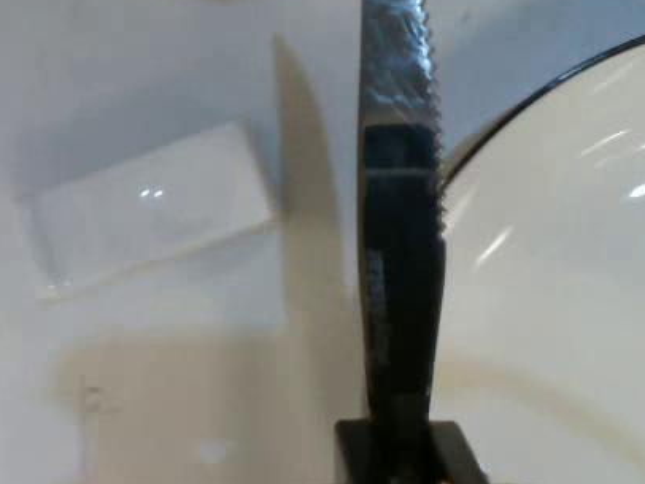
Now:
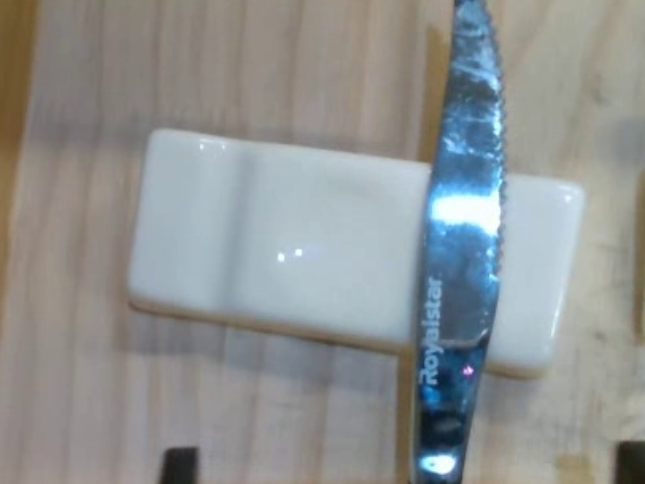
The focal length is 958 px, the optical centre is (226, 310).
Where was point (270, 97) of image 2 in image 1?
out of view
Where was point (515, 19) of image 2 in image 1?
out of view
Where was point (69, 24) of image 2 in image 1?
out of view
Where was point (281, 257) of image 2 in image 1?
out of view
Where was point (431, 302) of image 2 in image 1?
out of view
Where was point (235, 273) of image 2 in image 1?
out of view
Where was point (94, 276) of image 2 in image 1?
out of view
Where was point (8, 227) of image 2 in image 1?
out of view
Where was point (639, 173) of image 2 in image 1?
out of view
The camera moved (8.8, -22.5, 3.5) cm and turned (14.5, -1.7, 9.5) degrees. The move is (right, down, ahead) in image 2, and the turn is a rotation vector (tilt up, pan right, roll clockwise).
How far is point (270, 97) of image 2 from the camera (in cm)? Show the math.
Match in image 1: out of view, so can't triangulate
Estimated depth ≈ 25.3 cm
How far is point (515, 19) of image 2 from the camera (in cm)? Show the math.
Match in image 1: out of view, so can't triangulate
Estimated depth ≈ 24.4 cm
